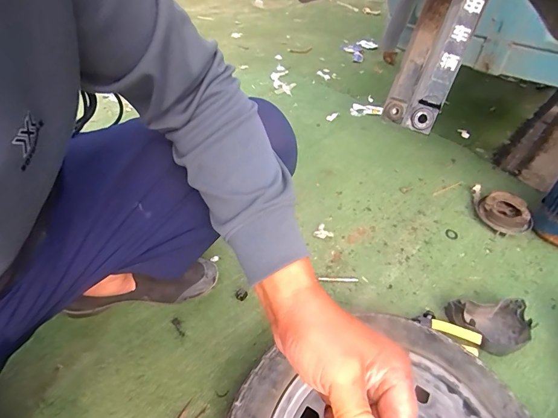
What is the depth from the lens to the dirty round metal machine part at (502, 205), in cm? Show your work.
Edges: (473, 204), (532, 221)
True span parallel to the image plane ≈ 15.6 cm
Span in pixels = √((532 − 473)² + (221 − 204)²) = 61 px
Focal length ≈ 350 px
Depth = focal length × true span / span in pixels = 350 × 15.6 / 61 = 89.5 cm
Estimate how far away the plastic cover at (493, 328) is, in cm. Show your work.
Edges: (449, 321), (532, 320)
True span parallel to the image plane ≈ 15.4 cm
Span in pixels = √((532 − 449)² + (321 − 320)²) = 83 px
Depth = focal length × true span / span in pixels = 350 × 15.4 / 83 = 64.9 cm
